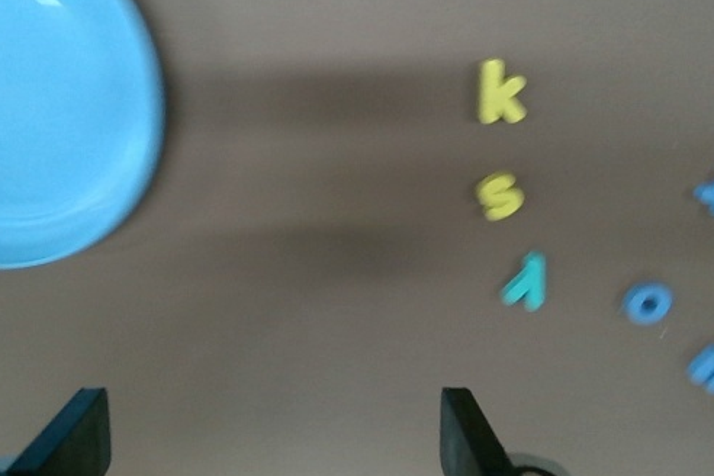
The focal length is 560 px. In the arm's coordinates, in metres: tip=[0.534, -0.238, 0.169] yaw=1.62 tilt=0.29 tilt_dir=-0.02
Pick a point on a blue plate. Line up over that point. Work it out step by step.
Blue plate: pixel (3, 80)
Going straight down, the gripper lands at: (298, 187)
Offset right in the image ≈ -0.153 m
Offset up in the image ≈ 0.066 m
Image right, in the arm's axes = (cos(yaw), sin(yaw)) = (cos(1.62), sin(1.62)) = (-0.049, 0.999)
Image up, in the arm's axes = (-sin(yaw), cos(yaw)) = (-0.999, -0.049)
Move = offset right × image right + offset up × image up = -0.153 × (-0.049, 0.999) + 0.066 × (-0.999, -0.049) = (-0.058, -0.156) m
Target = tip + move = (0.534, -0.238) + (-0.058, -0.156) = (0.476, -0.394) m
Length of the move = √((-0.058)² + (-0.156)²) = 0.166 m
Lined up to begin with (within 0.02 m)? 0.166 ≥ 0.02, so no
